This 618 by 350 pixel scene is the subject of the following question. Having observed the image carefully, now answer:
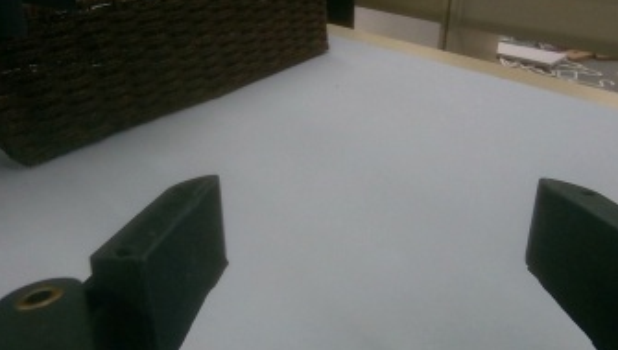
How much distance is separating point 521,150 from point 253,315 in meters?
0.26

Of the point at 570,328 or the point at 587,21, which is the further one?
the point at 587,21

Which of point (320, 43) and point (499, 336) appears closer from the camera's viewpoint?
point (499, 336)

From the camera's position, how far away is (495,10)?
5.234 feet

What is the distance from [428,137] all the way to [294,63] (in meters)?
0.23

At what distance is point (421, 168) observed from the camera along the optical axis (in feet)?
1.04

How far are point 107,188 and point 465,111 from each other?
13.00 inches

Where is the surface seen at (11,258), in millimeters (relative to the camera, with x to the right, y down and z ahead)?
(-190, 54, 271)

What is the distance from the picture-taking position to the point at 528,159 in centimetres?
31.8

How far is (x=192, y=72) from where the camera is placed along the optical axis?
1.391ft

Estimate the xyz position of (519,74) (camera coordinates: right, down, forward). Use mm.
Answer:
(270, -129, 493)

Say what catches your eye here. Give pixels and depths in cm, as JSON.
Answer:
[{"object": "basket", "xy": [170, 32], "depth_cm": 39.4}]

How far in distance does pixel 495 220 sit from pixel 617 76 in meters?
2.31

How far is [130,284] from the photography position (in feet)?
0.22

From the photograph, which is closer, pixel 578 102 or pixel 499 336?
pixel 499 336

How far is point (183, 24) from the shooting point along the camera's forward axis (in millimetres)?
400

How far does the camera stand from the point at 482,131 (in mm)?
357

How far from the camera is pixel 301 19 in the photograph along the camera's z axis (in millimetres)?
499
